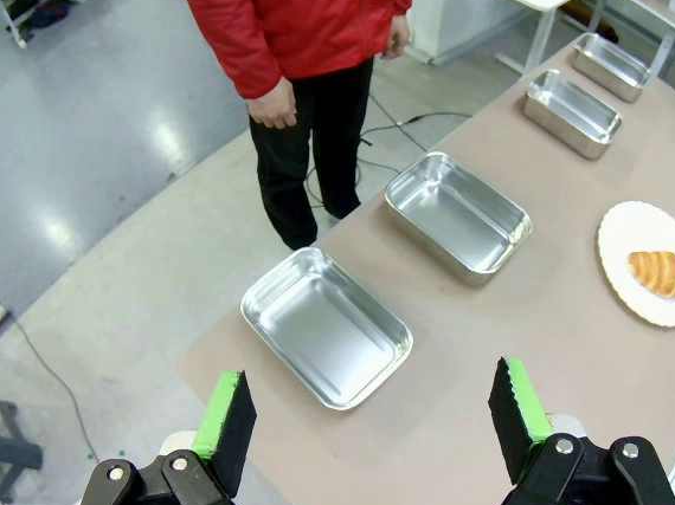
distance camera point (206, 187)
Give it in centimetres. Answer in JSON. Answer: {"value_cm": 179.0}
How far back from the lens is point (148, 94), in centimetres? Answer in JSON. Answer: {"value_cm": 215.7}
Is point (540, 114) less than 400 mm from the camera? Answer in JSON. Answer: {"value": false}
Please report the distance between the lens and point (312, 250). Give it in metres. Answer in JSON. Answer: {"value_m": 0.520}
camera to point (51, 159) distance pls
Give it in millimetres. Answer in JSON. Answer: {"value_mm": 1957}
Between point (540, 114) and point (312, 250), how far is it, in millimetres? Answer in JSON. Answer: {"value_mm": 486}
